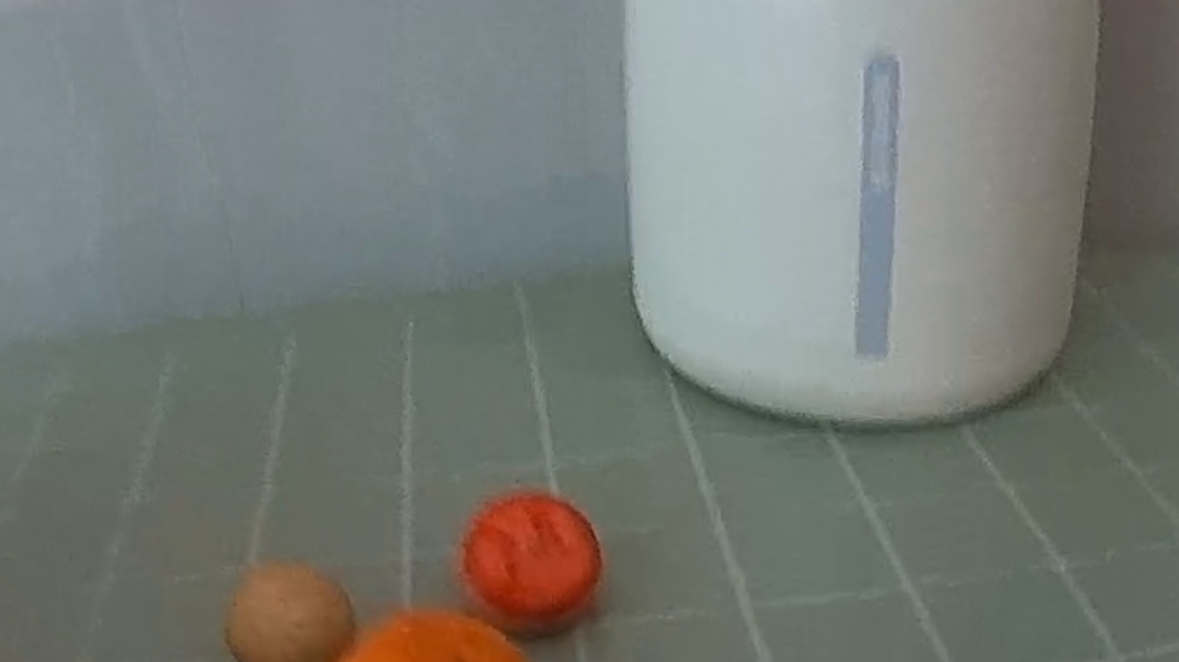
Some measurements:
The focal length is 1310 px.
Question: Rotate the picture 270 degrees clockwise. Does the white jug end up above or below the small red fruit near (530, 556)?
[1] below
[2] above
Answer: 2

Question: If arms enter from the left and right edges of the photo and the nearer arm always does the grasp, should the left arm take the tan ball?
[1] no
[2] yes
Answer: 2

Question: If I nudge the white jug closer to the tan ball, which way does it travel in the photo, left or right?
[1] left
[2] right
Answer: 1

